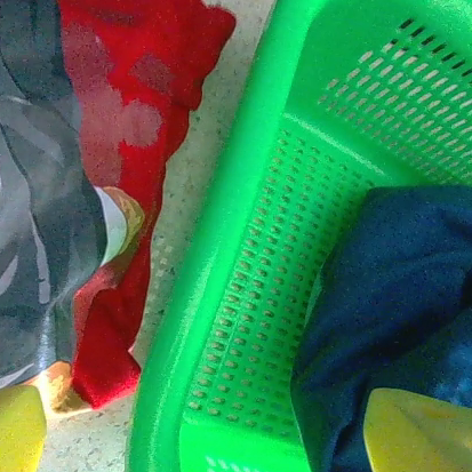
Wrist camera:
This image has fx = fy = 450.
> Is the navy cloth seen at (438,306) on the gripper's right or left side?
Right, as far as I can tell.
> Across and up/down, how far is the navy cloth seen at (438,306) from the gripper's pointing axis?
It's 124 millimeters to the right and 62 millimeters down in the gripper's frame.
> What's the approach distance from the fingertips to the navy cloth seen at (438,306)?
Looks like 129 millimeters.
